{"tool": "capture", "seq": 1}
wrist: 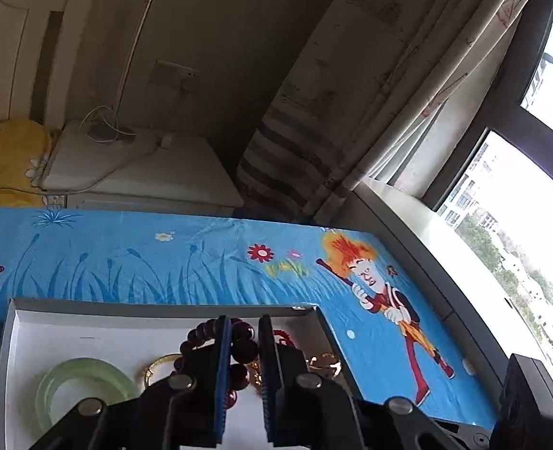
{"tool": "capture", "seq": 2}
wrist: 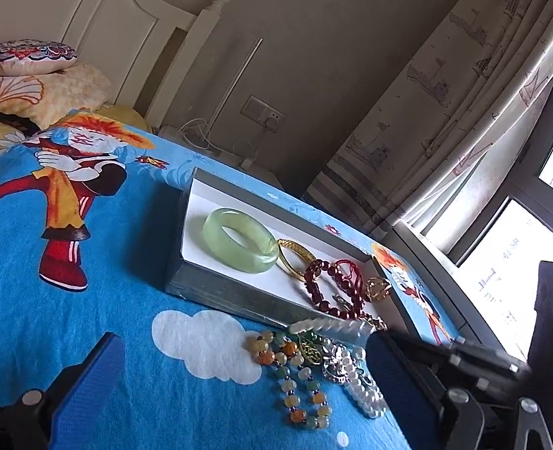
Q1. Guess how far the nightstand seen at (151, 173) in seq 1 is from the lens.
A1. The nightstand seen at (151, 173) in seq 1 sits about 27.4 inches away.

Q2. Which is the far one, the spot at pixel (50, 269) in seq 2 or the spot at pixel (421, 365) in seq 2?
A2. The spot at pixel (50, 269) in seq 2 is the more distant one.

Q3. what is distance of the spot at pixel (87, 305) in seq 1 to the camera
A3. The spot at pixel (87, 305) in seq 1 sits about 7.2 inches away.

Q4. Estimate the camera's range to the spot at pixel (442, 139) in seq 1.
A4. Maybe 31.7 inches.

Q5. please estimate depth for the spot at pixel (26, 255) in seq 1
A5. Maybe 8.2 inches.

